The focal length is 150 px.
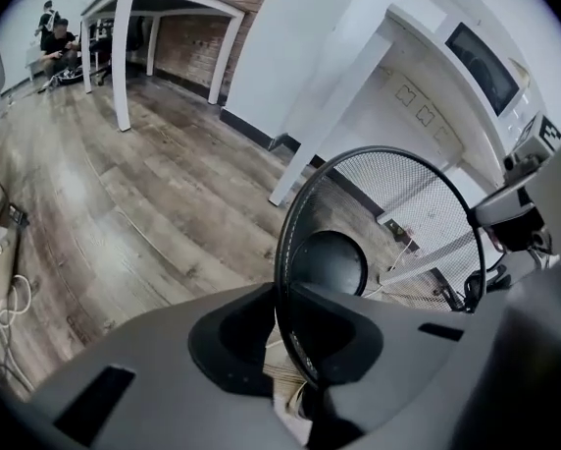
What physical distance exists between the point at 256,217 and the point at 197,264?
0.929ft

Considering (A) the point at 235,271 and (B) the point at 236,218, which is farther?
(B) the point at 236,218

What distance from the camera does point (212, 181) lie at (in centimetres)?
58.3

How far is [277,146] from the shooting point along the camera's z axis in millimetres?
938

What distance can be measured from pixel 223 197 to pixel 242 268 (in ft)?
0.954

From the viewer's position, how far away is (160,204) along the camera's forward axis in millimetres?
438

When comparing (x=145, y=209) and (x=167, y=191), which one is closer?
(x=145, y=209)

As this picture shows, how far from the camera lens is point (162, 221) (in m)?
0.419

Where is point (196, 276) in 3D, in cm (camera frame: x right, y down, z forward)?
(-24.9, 15.7, 40.0)

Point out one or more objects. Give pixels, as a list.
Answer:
- mesh wall [411,208]

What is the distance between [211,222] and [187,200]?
0.415 ft

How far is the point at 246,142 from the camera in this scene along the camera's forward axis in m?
0.820

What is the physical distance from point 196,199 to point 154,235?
0.198 metres

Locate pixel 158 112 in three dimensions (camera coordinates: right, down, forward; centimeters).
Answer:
(-79.4, -70.8, 63.2)

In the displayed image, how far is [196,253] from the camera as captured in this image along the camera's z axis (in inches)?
17.01

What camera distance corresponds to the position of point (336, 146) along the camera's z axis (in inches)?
33.54

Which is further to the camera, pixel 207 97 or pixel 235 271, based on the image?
pixel 207 97

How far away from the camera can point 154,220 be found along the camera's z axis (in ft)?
1.333
